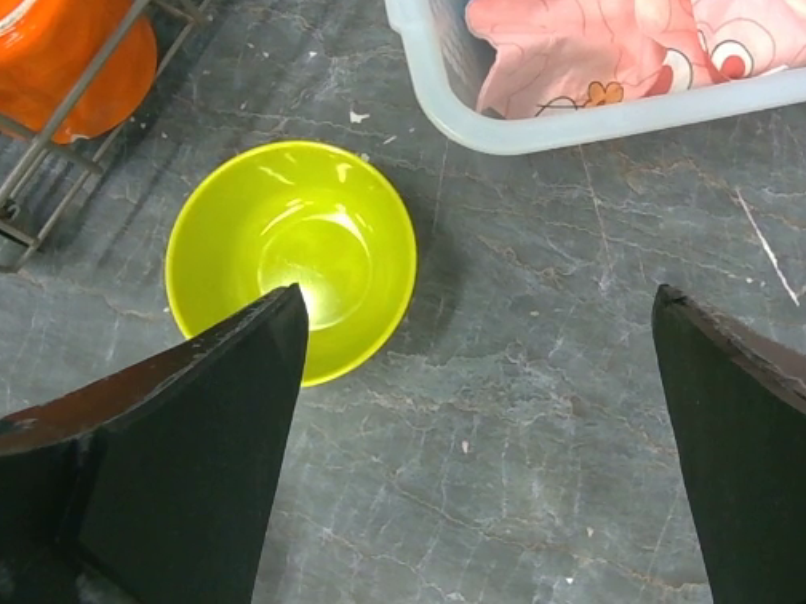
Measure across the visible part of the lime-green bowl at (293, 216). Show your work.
True span ≈ 11.2 cm
Opposite edges: (182, 209), (407, 302)
Apparent span = √((407 − 182)² + (302 − 209)²) = 243 px
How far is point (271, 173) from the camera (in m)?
0.335
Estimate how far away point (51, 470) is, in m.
0.063
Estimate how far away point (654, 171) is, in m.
0.376
